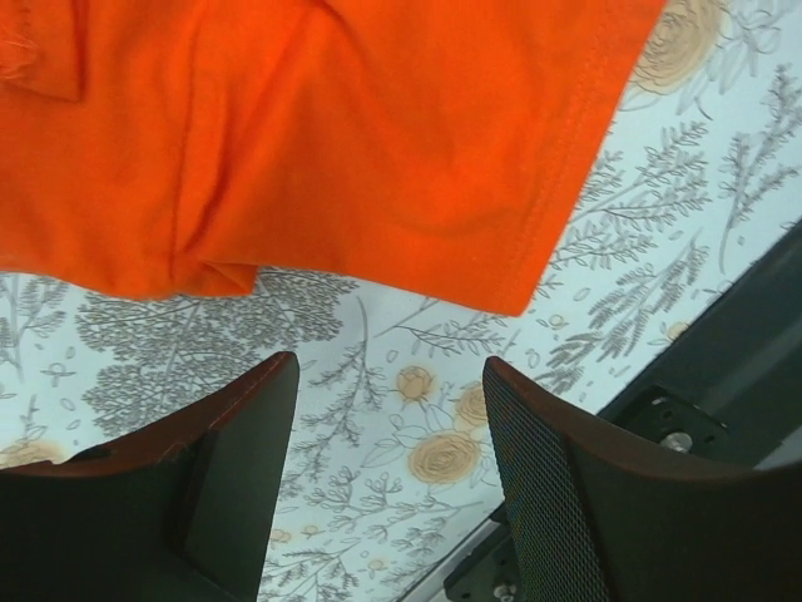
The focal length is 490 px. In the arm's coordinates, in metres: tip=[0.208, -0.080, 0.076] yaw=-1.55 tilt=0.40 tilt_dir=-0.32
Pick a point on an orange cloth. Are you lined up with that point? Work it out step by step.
Orange cloth: pixel (405, 144)
Going straight down, the gripper lands at: (367, 277)
Gap right in the picture ~ 0.015 m
Gap up in the picture ~ 0.054 m
Picture right, in the arm's axes = (cos(yaw), sin(yaw)) = (cos(-1.55), sin(-1.55)) = (0.021, -1.000)
Picture up, in the arm's axes = (-sin(yaw), cos(yaw)) = (1.000, 0.021)
Move = gap right * picture right + gap up * picture up = 0.015 * (0.021, -1.000) + 0.054 * (1.000, 0.021) = (0.054, -0.014) m
Goal = tip + move = (0.208, -0.080) + (0.054, -0.014) = (0.262, -0.094) m
Distance to move = sqrt(0.054**2 + (-0.014)**2) = 0.056 m
Lined up (within 0.02 m)? 0.056 >= 0.02, so no
